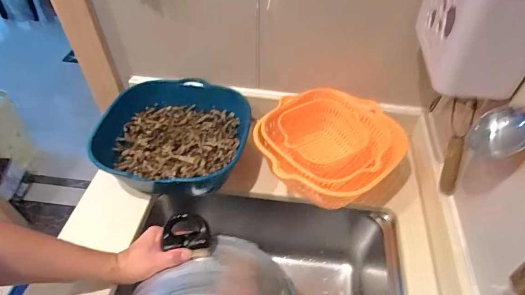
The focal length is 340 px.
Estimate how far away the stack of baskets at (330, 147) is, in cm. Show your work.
Edges: (282, 97), (374, 189)
Real size: about 22.8 cm
Size in the image = sqrt((374 - 282)^2 + (189 - 97)^2) = 130 px
Distance from the camera = focal length * real size / size in the image = 340 * 22.8 / 130 = 59.6 cm
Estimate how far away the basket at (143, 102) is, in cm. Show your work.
Edges: (90, 138), (247, 138)
Real size: about 27.4 cm
Size in the image = 247 - 90 = 157 px
Distance from the camera = focal length * real size / size in the image = 340 * 27.4 / 157 = 59.3 cm
